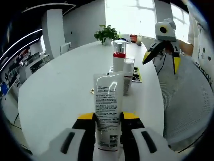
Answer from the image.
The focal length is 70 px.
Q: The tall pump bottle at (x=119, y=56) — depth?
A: 8 inches from the camera.
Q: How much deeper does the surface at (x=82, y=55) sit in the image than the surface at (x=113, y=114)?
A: by 22 inches
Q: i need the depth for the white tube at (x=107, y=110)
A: It's roughly 4 inches from the lens.
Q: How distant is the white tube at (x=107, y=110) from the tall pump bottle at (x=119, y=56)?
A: It comes to 6 inches.
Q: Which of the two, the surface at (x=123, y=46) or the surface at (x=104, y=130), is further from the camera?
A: The surface at (x=123, y=46) is deeper.
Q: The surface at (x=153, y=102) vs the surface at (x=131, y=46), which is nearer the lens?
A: The surface at (x=153, y=102).
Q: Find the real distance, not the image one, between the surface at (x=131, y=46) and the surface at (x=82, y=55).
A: It's about 26 inches.
